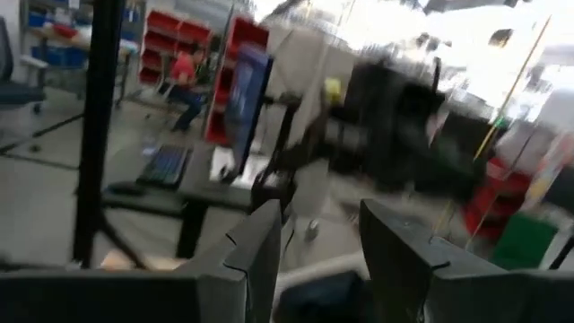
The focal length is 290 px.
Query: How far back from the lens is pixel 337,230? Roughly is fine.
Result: 3.0 m.
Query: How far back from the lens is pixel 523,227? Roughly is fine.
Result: 3.2 m.
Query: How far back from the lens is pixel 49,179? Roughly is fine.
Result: 2.7 m.
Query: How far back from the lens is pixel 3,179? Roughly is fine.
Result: 2.5 m.
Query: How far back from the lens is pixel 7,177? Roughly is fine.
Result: 2.5 m.
